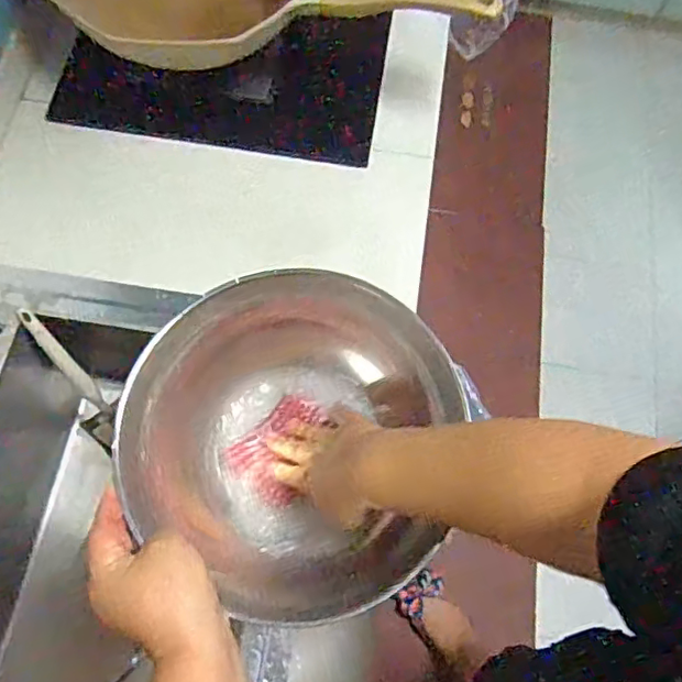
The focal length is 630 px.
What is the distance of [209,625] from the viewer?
16.91 inches

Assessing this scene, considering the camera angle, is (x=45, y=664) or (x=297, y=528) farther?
(x=45, y=664)

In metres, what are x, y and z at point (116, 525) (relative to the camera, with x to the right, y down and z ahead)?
(-0.167, 0.137, 0.477)

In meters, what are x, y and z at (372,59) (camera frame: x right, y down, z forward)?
(0.041, -0.365, 0.803)

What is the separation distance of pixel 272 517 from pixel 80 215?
1.514 ft

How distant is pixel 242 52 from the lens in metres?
0.710

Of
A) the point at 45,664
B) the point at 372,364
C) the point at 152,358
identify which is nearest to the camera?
the point at 152,358

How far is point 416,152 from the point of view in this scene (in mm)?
806

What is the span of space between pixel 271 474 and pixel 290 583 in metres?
0.105

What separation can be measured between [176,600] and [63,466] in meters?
0.467

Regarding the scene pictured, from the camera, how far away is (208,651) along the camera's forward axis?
417mm

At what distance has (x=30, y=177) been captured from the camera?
76.9 cm

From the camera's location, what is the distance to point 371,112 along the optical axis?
0.806m

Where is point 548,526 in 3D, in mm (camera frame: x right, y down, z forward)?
(120, 107, 359)

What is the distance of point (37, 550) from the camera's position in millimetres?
798

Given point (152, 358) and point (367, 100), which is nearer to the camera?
point (152, 358)

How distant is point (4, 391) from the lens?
795 millimetres

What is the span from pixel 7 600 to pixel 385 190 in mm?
669

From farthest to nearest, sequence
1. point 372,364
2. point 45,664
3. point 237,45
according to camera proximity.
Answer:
point 45,664
point 237,45
point 372,364

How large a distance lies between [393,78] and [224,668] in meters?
0.706

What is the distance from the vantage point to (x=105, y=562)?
1.460 ft

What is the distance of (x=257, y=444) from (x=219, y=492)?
0.193 ft
